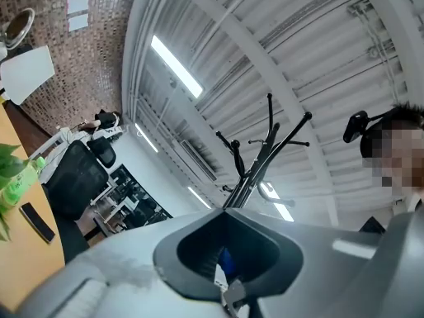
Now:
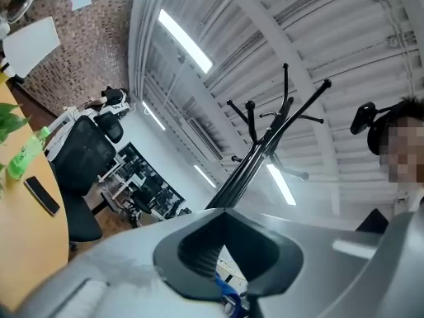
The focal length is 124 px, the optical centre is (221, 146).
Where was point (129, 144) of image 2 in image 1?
[122, 165]
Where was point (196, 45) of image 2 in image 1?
[187, 71]
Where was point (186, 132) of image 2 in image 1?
[179, 154]
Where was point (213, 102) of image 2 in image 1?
[204, 124]
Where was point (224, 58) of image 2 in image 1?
[214, 82]
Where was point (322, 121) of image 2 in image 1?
[308, 144]
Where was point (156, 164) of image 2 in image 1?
[149, 187]
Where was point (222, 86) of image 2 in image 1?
[212, 109]
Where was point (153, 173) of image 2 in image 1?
[145, 195]
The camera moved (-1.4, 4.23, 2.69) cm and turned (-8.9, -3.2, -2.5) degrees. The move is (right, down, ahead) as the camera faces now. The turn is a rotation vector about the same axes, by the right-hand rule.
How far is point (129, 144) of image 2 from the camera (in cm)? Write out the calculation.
Match in image 1: (122, 165)
Lens distortion: too large to triangulate
Depth by eye ≈ 424.2 cm
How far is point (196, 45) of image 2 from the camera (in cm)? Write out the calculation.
Match in image 1: (187, 71)
Lens distortion: too large to triangulate
Depth by eye ≈ 124.6 cm
